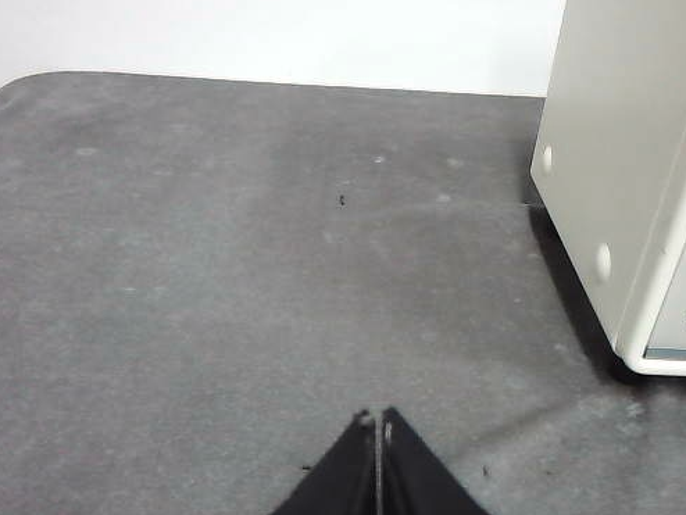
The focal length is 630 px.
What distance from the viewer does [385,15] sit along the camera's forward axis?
0.67m

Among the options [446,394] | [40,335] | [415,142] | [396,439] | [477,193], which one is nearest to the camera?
[396,439]

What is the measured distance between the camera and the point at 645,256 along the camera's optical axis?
0.26 m

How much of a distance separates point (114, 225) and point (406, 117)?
1.027 feet

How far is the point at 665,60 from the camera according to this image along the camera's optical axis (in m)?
0.25

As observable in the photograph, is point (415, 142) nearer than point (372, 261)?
No

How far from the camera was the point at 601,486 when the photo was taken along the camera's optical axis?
9.78 inches

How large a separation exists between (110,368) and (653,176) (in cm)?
25.7

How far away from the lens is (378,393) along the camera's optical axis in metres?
0.29

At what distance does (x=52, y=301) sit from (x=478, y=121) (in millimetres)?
426

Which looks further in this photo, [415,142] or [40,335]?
[415,142]

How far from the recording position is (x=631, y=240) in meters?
0.27

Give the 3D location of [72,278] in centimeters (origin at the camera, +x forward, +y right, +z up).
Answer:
(37.2, -15.4, -1.2)

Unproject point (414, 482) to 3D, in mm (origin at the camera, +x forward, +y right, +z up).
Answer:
(89, 10, -32)

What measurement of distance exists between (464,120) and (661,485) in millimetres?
439

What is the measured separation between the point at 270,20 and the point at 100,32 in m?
0.18

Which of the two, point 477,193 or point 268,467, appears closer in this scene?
point 268,467

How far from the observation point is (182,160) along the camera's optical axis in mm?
521

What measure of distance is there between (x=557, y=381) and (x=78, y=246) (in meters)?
0.29

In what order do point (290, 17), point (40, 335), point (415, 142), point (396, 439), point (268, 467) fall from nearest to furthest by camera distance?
1. point (396, 439)
2. point (268, 467)
3. point (40, 335)
4. point (415, 142)
5. point (290, 17)

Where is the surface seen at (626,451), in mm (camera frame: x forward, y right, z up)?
(264, 122, -84)

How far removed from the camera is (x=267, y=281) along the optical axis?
1.223 ft

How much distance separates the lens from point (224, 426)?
10.83 inches
